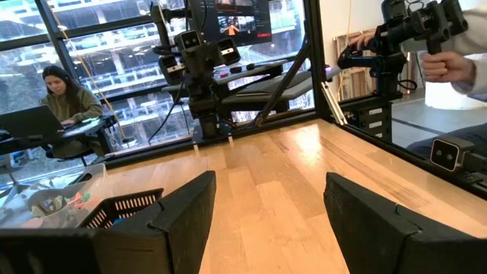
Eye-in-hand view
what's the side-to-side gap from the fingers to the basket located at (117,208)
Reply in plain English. Measured left/right from the fingertips, the basket located at (117,208) sits 9.4 inches to the left.
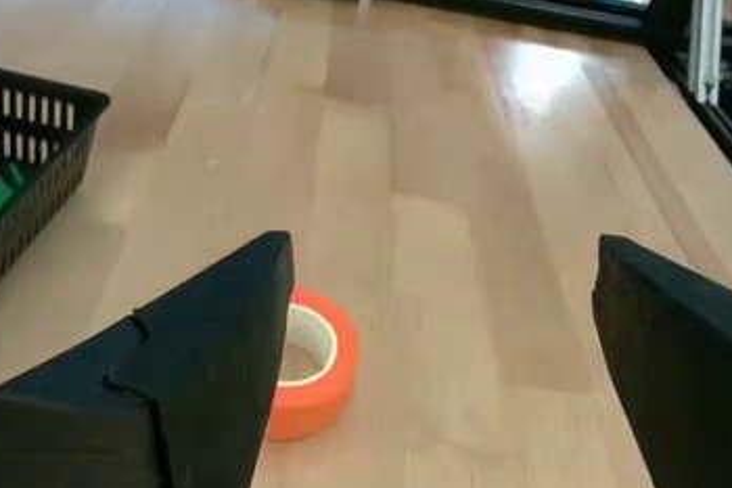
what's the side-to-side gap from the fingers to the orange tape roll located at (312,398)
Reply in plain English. Measured left/right from the fingertips, the orange tape roll located at (312,398) sits 1.4 inches to the left.
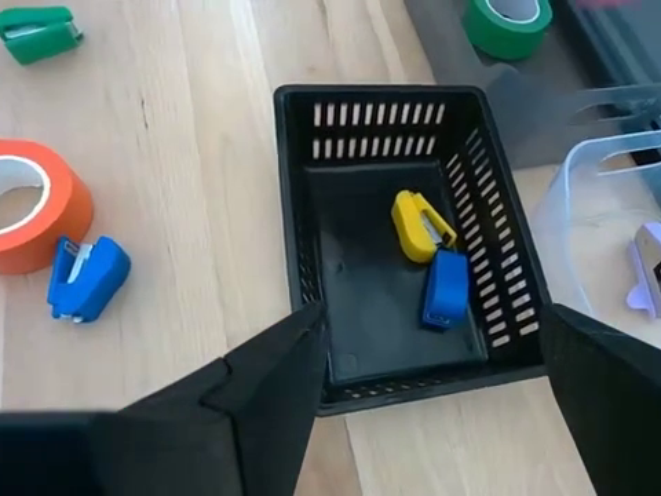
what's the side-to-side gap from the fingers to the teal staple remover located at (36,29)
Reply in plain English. Measured left/right from the fingertips, the teal staple remover located at (36,29) sits 8.5 inches to the left.
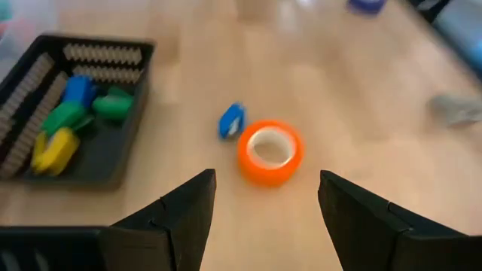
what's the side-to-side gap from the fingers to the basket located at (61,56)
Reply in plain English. Measured left/right from the fingertips, the basket located at (61,56) sits 8.0 inches to the left.
